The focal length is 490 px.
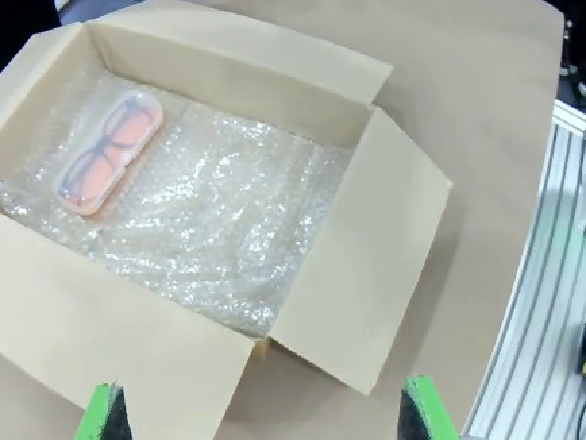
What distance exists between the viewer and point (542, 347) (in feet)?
2.052

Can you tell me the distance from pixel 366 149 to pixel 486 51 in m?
0.351

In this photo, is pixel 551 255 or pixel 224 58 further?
pixel 551 255

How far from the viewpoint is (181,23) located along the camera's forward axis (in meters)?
0.548

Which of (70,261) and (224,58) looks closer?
(70,261)

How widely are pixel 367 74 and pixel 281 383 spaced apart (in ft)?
1.126

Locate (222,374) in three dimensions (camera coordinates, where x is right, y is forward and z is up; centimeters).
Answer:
(-5.6, 37.3, -12.3)

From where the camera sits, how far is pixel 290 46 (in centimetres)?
54.6

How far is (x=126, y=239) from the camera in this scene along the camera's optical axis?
1.617 feet

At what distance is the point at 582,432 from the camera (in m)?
0.565

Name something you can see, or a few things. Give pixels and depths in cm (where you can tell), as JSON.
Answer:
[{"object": "open cardboard box", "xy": [83, 344], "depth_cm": 39.2}, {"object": "pink glasses case", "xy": [110, 154]}]

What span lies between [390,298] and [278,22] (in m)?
0.425

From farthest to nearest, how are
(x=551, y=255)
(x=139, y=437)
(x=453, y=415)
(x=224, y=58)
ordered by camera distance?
(x=551, y=255) → (x=224, y=58) → (x=453, y=415) → (x=139, y=437)

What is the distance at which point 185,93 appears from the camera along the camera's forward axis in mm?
571

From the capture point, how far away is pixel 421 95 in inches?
23.84

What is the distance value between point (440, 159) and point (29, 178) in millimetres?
483

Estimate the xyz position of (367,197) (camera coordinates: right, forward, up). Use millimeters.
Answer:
(67, 436, 20)

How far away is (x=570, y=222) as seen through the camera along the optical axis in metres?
0.719
